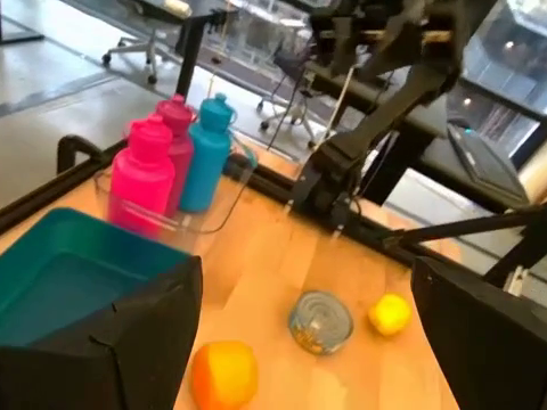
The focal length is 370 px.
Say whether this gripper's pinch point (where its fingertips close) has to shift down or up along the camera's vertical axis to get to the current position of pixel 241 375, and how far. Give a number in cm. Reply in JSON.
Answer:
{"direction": "down", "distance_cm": 16.3}

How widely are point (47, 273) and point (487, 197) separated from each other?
43.51 inches

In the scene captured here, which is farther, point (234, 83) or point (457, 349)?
point (234, 83)

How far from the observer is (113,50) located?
3.112 metres

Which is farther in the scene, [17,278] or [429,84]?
[429,84]

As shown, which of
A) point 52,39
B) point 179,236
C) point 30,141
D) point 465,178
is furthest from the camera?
point 52,39

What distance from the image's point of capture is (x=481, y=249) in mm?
2751

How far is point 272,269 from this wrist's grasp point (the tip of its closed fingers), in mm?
503

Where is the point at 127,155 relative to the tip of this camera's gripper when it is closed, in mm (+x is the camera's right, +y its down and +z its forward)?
(-192, -82, 350)

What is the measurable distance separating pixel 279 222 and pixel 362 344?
26.5 cm

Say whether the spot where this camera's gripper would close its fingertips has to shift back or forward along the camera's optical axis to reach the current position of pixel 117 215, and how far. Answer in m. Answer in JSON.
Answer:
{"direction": "forward", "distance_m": 0.358}

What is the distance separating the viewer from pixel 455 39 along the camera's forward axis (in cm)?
43.6

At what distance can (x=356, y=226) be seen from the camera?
29.80 inches

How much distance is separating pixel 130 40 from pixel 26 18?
81.3 centimetres

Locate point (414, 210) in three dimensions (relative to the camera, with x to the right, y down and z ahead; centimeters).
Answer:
(104.6, 3.9, 274.7)

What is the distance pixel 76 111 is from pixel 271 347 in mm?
2366

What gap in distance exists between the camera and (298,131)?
3.256 metres

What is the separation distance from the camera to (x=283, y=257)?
2.087 feet

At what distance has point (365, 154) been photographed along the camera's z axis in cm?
65.8

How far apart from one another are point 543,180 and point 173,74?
3.061m

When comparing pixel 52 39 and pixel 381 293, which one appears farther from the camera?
pixel 52 39

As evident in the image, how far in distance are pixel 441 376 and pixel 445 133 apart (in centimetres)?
74.1

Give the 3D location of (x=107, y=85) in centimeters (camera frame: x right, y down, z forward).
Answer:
(-122.7, -88.1, 271.5)

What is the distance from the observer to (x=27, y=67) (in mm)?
2502

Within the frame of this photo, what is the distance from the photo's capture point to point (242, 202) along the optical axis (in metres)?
0.716

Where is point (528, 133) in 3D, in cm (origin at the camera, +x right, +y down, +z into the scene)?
(193.7, -54.1, 280.1)

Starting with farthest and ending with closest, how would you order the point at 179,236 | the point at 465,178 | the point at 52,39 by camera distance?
1. the point at 52,39
2. the point at 465,178
3. the point at 179,236
